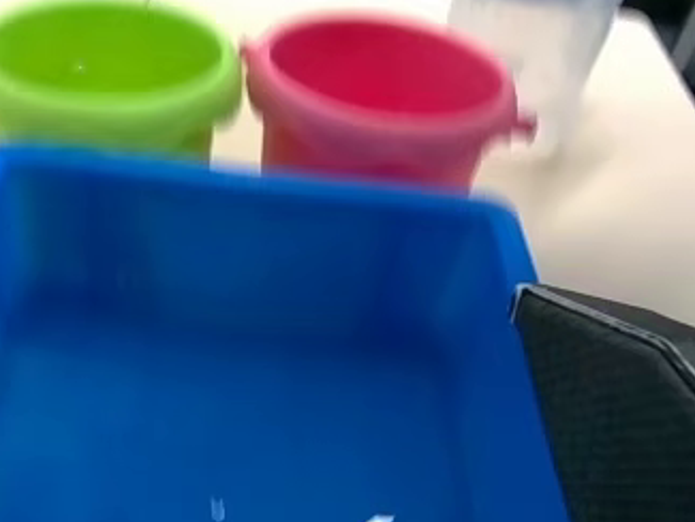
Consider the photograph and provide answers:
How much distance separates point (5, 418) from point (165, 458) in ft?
0.185

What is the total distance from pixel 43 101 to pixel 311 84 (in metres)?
0.133

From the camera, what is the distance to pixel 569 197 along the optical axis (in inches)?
19.00

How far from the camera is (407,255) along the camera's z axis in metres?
0.302

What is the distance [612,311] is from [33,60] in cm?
30.1

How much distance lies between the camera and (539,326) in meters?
0.097

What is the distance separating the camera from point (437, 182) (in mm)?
311

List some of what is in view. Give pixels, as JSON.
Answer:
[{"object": "clear cup", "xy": [539, 18]}]

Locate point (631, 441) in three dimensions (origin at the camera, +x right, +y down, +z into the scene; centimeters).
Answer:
(2.5, 1.6, 7.9)

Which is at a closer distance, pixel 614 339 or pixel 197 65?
pixel 614 339

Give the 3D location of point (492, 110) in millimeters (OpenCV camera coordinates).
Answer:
(51, -54, 314)

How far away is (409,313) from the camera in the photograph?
1.035 ft

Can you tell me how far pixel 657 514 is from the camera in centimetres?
7.6

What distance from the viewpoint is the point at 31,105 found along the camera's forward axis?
0.275 metres

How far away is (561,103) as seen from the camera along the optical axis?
0.487m

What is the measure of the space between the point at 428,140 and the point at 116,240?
0.377 ft
